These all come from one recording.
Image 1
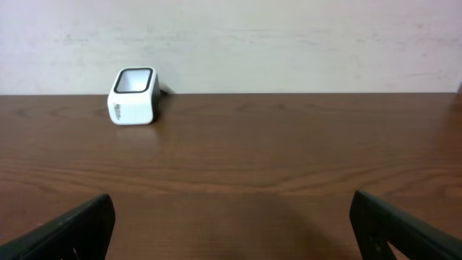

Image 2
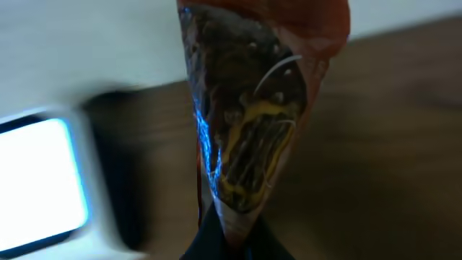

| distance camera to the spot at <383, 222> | 184 mm |
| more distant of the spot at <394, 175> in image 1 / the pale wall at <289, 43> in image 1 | The pale wall at <289, 43> in image 1 |
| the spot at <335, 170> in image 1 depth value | 352 mm |
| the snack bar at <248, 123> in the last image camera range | 70 mm |
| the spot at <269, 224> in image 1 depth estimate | 277 mm |
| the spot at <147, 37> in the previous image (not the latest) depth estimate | 541 mm |
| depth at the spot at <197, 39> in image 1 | 538 mm |
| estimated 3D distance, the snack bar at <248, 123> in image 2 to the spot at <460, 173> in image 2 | 223 mm |
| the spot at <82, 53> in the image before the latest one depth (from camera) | 569 mm |
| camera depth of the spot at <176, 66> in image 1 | 573 mm |
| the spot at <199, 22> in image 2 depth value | 77 mm |
